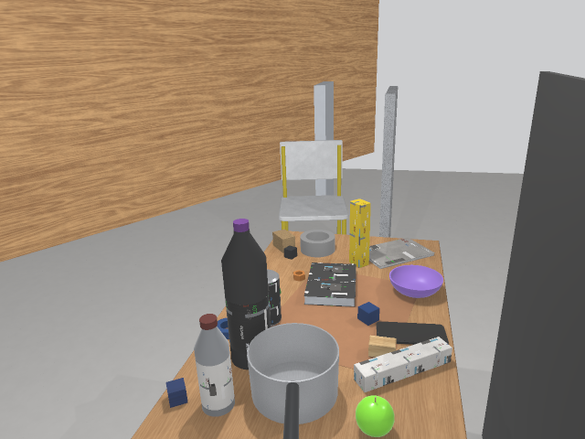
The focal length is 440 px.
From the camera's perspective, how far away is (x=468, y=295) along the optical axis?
2.67 meters

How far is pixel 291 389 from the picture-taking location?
71.3 cm

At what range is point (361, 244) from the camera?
127.9 centimetres

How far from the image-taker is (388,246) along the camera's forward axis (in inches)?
55.77

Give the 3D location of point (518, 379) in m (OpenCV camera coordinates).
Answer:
(0.650, 0.458, 1.263)

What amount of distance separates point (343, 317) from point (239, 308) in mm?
317

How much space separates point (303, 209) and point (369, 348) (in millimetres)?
1954

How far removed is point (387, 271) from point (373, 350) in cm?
39.5

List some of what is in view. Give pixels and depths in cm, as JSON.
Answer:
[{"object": "block", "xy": [380, 346], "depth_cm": 91.3}, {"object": "book", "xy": [397, 252], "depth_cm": 137.1}, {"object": "cube", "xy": [176, 392], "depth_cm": 80.9}]

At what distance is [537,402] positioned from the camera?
3.589 ft

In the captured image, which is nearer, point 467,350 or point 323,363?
point 323,363

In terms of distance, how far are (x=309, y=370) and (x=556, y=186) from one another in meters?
0.72

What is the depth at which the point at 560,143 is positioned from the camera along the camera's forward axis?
103.3 cm

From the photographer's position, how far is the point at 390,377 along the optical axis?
0.85m

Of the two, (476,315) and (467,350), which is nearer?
(467,350)

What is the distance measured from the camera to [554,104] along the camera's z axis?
1.09 m

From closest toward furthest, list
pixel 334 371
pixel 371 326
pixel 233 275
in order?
pixel 334 371, pixel 233 275, pixel 371 326

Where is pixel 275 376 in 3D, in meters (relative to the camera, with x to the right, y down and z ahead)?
(-0.034, 0.313, 0.879)
